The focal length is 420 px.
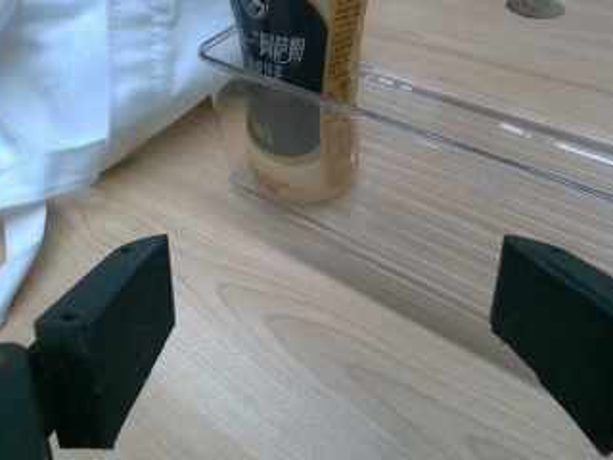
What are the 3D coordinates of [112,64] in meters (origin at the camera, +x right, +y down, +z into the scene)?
(-0.100, -0.085, 0.210)

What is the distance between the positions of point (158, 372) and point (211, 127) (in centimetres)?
16.2

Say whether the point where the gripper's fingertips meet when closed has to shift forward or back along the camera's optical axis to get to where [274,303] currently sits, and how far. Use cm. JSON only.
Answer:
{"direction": "forward", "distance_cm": 7.2}

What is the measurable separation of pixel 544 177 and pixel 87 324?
4.70 inches

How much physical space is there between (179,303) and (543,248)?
0.146 meters

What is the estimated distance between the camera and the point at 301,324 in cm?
17.7

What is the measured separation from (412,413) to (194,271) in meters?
0.112

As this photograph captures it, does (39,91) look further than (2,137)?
Yes

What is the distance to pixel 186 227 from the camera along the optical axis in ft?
0.702

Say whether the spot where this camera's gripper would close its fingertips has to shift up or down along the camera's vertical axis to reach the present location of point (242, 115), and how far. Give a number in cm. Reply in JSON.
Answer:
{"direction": "up", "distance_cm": 5.9}

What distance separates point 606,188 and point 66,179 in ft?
0.938

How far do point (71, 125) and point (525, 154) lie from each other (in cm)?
27.9

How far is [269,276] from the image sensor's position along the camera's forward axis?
0.634 feet

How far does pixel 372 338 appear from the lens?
0.173m

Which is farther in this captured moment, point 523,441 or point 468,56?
point 468,56

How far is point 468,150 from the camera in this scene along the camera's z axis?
0.129 m

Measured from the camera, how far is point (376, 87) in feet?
0.974

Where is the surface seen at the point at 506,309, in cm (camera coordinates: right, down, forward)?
(4.5, 1.8, 9.3)

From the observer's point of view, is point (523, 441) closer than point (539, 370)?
No

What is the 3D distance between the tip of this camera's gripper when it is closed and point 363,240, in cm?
9.7

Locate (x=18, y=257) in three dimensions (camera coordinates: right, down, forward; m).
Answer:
(-0.136, 0.013, 0.192)

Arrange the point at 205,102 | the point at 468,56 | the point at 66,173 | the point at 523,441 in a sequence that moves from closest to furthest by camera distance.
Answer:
the point at 523,441
the point at 66,173
the point at 205,102
the point at 468,56

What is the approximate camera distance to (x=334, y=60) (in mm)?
178

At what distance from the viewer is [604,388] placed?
6.9 centimetres

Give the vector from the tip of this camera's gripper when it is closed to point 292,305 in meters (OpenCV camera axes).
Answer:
(-0.012, 0.027, 0.071)

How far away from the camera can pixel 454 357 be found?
0.548 feet

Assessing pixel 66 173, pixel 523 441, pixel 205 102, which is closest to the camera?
pixel 523 441
